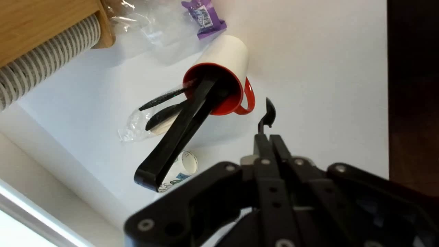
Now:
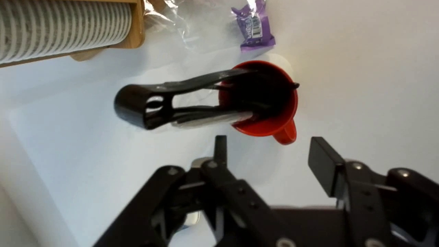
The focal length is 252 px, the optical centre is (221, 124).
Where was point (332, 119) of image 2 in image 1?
[285, 81]
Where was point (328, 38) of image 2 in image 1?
[269, 16]
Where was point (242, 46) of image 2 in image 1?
[198, 34]
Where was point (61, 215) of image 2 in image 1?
[91, 176]
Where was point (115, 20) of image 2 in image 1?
[86, 32]
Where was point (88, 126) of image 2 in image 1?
[91, 109]
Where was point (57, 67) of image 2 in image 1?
hidden
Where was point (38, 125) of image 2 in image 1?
[49, 113]
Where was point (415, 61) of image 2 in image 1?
[343, 28]
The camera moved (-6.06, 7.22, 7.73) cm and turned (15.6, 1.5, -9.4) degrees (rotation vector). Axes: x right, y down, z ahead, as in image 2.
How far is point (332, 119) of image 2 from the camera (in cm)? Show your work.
Same point in image 1: (285, 81)
Lens distortion: small
Without the rotation = (285, 81) rotated by (-15.6, -1.5, 9.4) degrees = (278, 160)
Disparity in x = 278 - 332 = -54 px
Pixels from centre = 278 - 221 = 57 px
Depth = (focal length × move right - pixels from centre × move ahead) / disparity = (252 × (-6.06) - 57 × 7.73) / (-54) = (-1527.12 - 440.61) / (-54) = -1967.73 / (-54) = 36.4 cm
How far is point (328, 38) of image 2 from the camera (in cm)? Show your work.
Same point in image 1: (269, 16)
Lens distortion: small
Without the rotation = (269, 16) rotated by (-15.6, -1.5, 9.4) degrees = (269, 98)
Disparity in y = 98 - 38 = 60 px
Pixels from centre = 98 - 124 = -26 px
Depth = (focal length × move down - pixels from centre × move ahead) / disparity = (252 × 7.22 - (-26) × 7.73) / 60 = (1819.44 - (-200.98)) / 60 = 2020.42 / 60 = 33.7 cm
